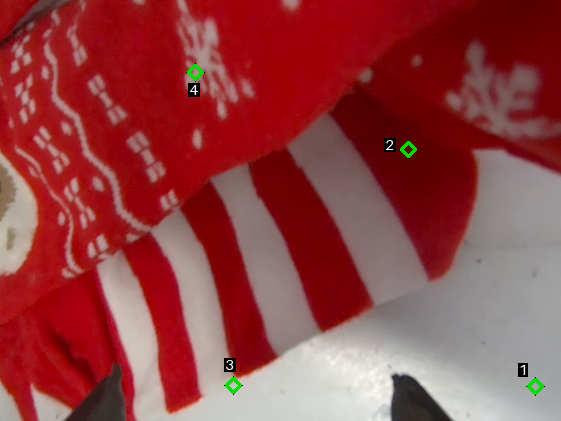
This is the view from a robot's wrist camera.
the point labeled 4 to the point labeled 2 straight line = 6 cm.
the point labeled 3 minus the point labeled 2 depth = 4 cm.
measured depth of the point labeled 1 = 12 cm.
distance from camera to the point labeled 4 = 8 cm.
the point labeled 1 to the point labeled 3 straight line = 9 cm.
